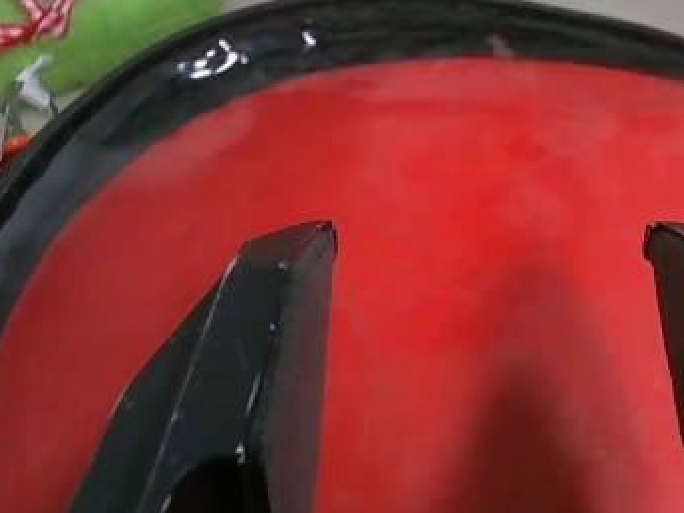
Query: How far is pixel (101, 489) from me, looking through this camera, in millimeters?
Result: 62 millimeters
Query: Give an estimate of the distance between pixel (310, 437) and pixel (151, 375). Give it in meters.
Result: 0.021 meters
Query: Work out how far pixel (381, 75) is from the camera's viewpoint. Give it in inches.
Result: 6.5 inches
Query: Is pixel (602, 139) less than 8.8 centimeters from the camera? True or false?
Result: false
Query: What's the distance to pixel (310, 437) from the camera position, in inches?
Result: 3.4 inches
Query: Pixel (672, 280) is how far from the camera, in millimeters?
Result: 96 millimeters
